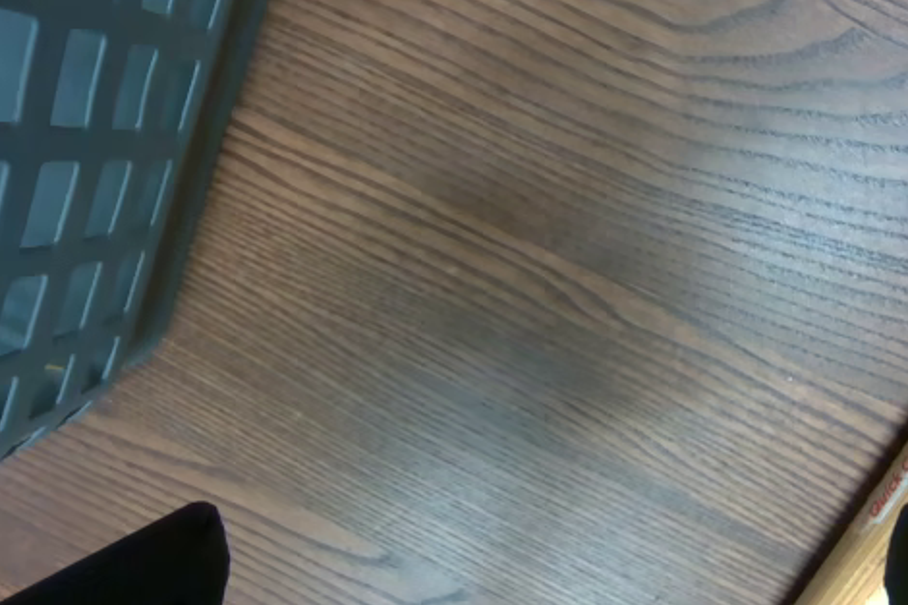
Question: How far do the fingertips need to slide left or right to match up with the grey basket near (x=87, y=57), in centimetres? Just the number. Count right as positive.
Answer: -12.1

Question: How far must the end effector move forward until its tips are level with the grey basket, in centimetres? Just the number.
Answer: 10.7

